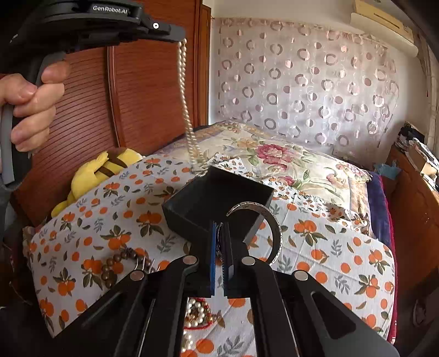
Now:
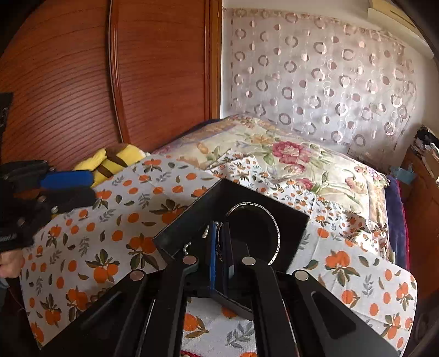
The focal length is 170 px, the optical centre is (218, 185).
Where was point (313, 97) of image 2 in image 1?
[297, 102]
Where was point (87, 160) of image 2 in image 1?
[91, 162]
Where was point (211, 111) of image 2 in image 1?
[199, 118]
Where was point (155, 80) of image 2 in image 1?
[149, 90]
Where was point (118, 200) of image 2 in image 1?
[126, 189]
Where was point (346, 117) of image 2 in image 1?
[329, 120]
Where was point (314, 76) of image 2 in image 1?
[297, 82]
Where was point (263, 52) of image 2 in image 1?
[249, 60]
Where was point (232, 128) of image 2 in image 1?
[220, 133]
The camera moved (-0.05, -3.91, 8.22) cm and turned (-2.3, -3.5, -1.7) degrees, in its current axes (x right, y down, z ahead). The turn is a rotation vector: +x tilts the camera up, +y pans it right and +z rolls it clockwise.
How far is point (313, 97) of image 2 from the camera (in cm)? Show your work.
In image 1: (297, 102)
Lens distortion: too large to triangulate
Depth ≈ 144.3 cm
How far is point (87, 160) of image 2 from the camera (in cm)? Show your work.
In image 1: (91, 162)
Lens distortion: too large to triangulate
Depth ≈ 43.8 cm
